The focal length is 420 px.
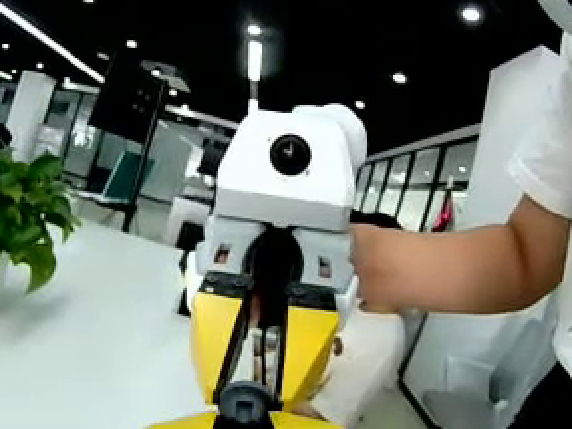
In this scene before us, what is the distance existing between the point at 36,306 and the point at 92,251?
1.979ft

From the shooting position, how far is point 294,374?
13.7 cm

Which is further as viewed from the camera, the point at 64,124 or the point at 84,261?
the point at 64,124

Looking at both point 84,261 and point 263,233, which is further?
point 84,261

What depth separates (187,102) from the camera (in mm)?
6187

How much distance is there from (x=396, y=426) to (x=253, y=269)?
100.39 inches

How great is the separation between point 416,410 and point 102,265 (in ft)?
7.845

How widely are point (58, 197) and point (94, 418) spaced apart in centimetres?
37.6

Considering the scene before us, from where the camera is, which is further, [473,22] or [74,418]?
[473,22]

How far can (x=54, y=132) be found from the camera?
17.281 ft

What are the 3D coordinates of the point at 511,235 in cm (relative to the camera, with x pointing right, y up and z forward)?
(21.7, -1.7, 36.3)

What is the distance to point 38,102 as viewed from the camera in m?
5.155

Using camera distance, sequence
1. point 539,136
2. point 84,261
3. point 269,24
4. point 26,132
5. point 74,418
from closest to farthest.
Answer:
point 539,136
point 74,418
point 84,261
point 269,24
point 26,132

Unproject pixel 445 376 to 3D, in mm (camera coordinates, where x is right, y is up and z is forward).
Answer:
(859, -830, 1983)

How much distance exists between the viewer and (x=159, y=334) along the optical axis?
0.817 meters

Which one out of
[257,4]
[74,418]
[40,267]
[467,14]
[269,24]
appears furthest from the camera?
[269,24]

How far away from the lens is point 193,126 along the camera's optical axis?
6.010m

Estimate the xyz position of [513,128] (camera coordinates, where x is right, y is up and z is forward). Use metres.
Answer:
(1.658, 0.632, 2.689)

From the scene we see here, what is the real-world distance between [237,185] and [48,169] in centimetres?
54.3

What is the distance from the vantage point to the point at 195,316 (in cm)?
15.6

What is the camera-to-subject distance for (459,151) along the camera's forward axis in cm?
432.8

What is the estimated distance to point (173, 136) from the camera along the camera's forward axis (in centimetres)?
573.8

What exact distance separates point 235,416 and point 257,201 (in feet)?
0.458
